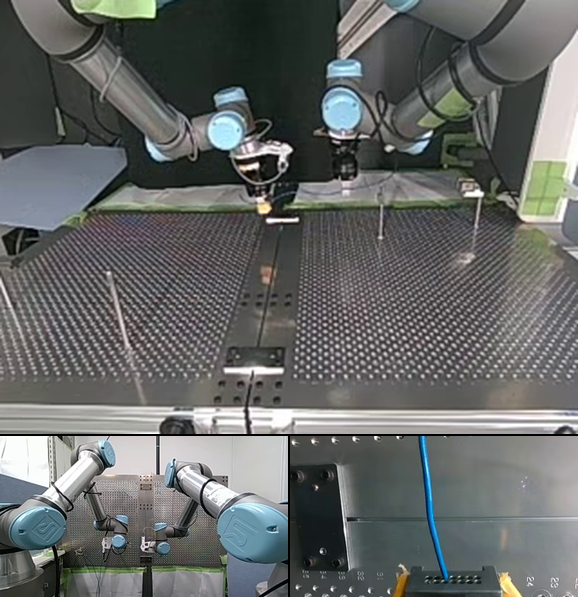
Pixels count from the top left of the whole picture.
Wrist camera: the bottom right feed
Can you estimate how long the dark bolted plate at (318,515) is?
~9.9 centimeters
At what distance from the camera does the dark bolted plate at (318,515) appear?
~24.8 centimeters
